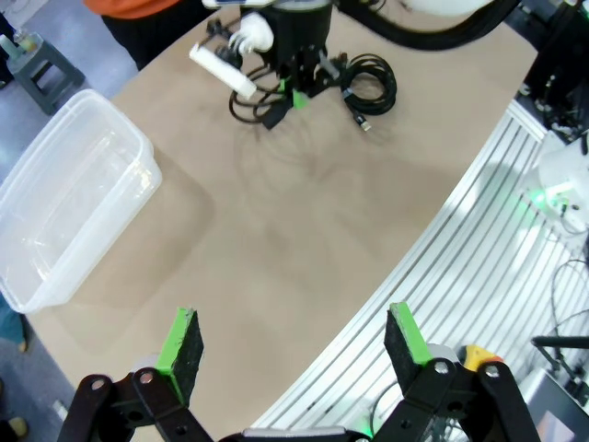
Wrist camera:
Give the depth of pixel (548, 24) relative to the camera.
Pixel (548, 24) sits about 1.654 m away.
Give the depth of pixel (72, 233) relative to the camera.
Pixel (72, 233) sits about 0.492 m away.
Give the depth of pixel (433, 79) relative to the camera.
Pixel (433, 79) sits about 0.553 m away.
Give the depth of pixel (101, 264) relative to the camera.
Pixel (101, 264) sits about 0.487 m away.
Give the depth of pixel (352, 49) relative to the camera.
Pixel (352, 49) sits about 0.570 m away.
